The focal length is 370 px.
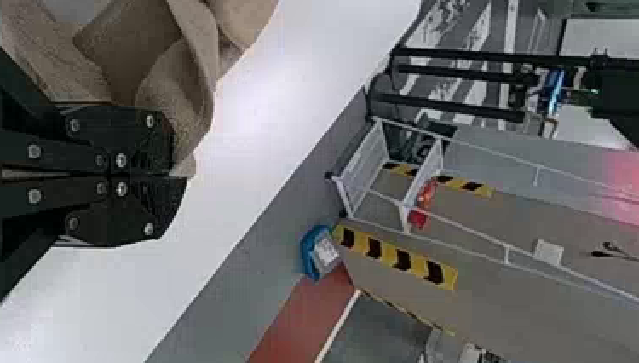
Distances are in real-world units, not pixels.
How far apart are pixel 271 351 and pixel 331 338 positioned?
2.610 feet

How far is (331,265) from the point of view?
2.246 meters

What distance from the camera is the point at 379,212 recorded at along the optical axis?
94.85 inches

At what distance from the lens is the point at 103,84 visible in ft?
1.002

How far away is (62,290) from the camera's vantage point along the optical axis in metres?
0.337

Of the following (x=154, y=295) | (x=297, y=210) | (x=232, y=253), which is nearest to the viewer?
(x=154, y=295)

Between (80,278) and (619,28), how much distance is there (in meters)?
10.815

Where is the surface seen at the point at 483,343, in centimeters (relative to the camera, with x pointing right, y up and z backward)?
(104.6, -103.8, -240.9)

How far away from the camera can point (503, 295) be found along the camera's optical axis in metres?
1.912

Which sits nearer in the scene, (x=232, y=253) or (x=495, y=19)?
(x=232, y=253)

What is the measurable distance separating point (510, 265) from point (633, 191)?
928 mm

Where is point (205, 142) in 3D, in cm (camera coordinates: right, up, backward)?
(-13.4, 4.6, -42.8)

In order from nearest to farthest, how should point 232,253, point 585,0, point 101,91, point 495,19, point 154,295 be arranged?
point 101,91, point 154,295, point 232,253, point 495,19, point 585,0

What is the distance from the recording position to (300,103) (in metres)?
0.547

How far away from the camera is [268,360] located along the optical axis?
7.230 ft

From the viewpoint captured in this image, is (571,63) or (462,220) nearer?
(571,63)

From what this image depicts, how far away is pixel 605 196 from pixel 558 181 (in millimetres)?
241

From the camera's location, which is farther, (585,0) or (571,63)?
(585,0)

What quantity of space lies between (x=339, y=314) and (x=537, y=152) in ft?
6.022

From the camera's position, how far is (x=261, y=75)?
1.546 feet

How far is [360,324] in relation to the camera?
331.7 cm

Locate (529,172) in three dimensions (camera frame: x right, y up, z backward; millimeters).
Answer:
(1313, 54, -2343)

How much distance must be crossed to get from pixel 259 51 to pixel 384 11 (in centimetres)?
32.7
